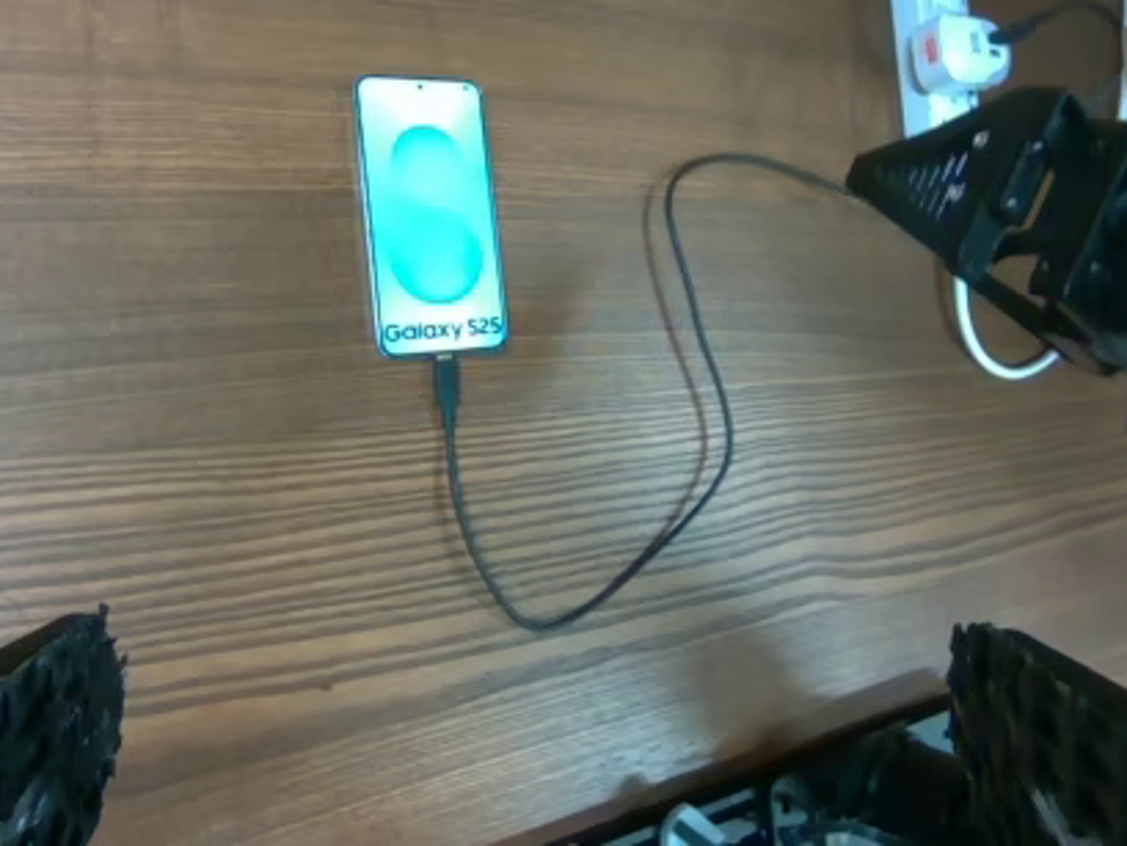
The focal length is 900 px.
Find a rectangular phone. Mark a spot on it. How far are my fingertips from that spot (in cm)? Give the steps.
Where the fingertips would meet: pixel (544, 668), depth ≈ 9.5 cm
Rectangular phone: pixel (420, 114), depth ≈ 46.8 cm
Forward = object depth − fingertip depth = 46.8 − 9.5 = 37.3 cm
Right of the fingertips ≈ -6.9 cm
Down from the fingertips ≈ -15.8 cm
Straight-line distance = √(forward² + right² + down²) = √(37.3² + (-6.9)² + (-15.8)²) = 41.1 cm
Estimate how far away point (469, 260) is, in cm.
47.5
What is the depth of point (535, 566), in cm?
48.4
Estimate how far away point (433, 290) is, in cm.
46.5
